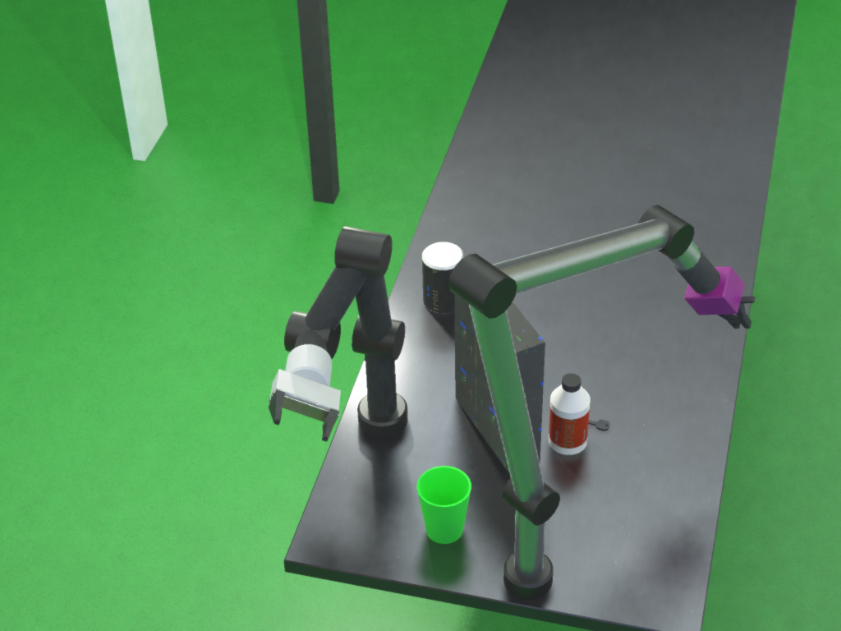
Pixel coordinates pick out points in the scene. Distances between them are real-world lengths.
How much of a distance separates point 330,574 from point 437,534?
0.570ft

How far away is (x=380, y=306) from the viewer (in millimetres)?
2441

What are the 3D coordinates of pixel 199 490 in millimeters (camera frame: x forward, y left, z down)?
(3407, 467, 371)

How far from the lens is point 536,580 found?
93.38 inches

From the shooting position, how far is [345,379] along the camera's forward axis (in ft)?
11.96

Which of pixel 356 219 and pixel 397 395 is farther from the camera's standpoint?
pixel 356 219

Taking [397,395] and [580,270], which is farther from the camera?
[397,395]

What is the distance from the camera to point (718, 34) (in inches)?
138.12

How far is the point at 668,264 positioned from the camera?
2946 millimetres

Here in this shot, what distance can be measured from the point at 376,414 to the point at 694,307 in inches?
21.87

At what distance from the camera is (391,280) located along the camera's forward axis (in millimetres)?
3894

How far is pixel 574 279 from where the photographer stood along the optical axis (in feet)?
9.58

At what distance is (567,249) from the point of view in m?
2.06

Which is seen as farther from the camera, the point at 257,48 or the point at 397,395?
the point at 257,48

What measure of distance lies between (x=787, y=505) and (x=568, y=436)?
3.127 ft

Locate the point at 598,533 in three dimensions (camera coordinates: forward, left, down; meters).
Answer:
(2.480, -0.274, 0.336)

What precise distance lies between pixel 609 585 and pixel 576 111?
4.003ft

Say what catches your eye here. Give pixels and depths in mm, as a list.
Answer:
- cup [443,502]: 2493 mm
